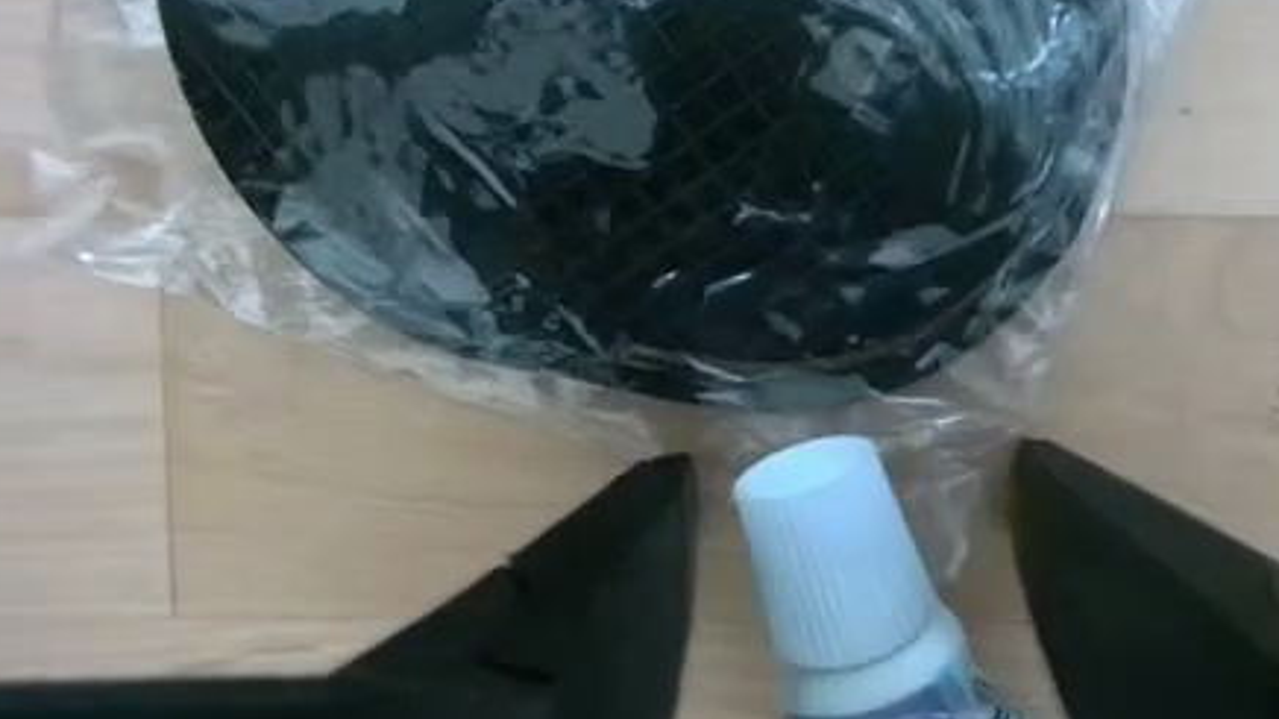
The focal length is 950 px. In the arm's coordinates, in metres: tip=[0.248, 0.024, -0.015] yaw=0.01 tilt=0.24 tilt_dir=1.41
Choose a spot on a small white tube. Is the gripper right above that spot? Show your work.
Small white tube: pixel (846, 623)
Spot straight below the gripper: (846, 474)
Offset right in the picture ≈ -0.003 m
Offset up in the picture ≈ -0.008 m
Picture right, in the arm's axes = (cos(yaw), sin(yaw)) = (cos(0.01), sin(0.01)) = (1.000, 0.010)
Picture up, in the arm's axes = (-sin(yaw), cos(yaw)) = (-0.010, 1.000)
Move = offset right × picture right + offset up × picture up = -0.003 × (1.000, 0.010) + (-0.008) × (-0.010, 1.000) = (-0.003, -0.008) m
New position = tip + move = (0.248, 0.024) + (-0.003, -0.008) = (0.245, 0.016) m
Distance to move = √((-0.003)² + (-0.008)²) = 0.009 m
Lined up (within 0.02 m)? 0.009 < 0.02, so yes
